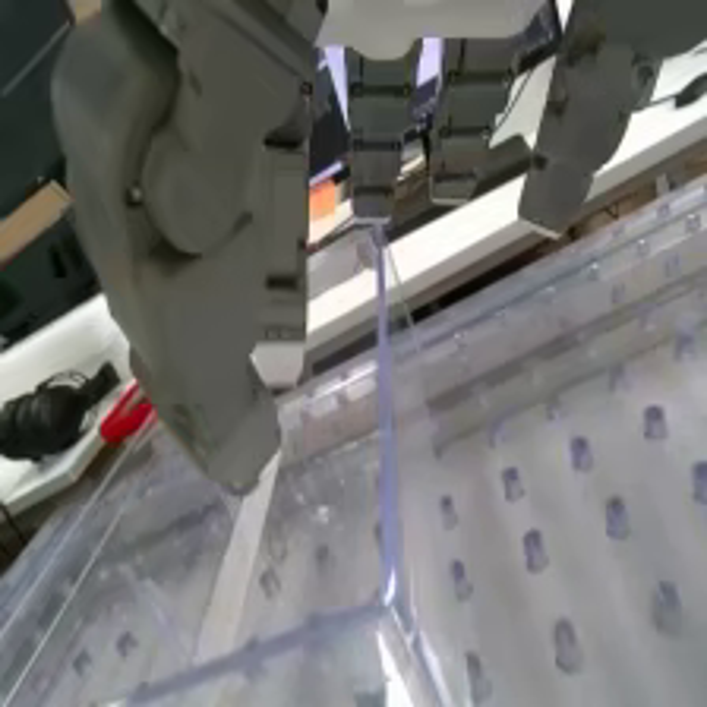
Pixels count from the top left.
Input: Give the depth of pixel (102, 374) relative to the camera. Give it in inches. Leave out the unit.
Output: 32.7
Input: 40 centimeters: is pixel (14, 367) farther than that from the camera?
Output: Yes
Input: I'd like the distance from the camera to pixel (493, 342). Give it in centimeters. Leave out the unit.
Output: 22.5
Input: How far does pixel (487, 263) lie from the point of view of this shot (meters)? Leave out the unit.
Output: 0.561
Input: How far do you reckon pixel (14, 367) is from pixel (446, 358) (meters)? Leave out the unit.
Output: 1.018
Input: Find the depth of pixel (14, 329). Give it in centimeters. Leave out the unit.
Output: 104.1
